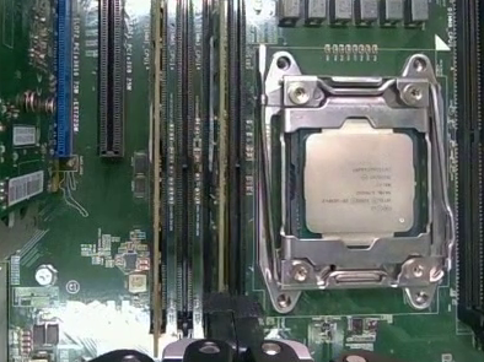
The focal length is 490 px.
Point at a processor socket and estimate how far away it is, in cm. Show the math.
Position in the image: (363, 178)
Edges: (256, 179), (446, 179)
Span in the image = 446 - 256 = 190 px
True span ~ 7.7 cm
Depth = focal length * true span / span in the image = 490 * 7.7 / 190 = 19.9 cm
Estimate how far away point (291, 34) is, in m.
0.195
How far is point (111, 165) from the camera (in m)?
0.190
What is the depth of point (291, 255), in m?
0.188
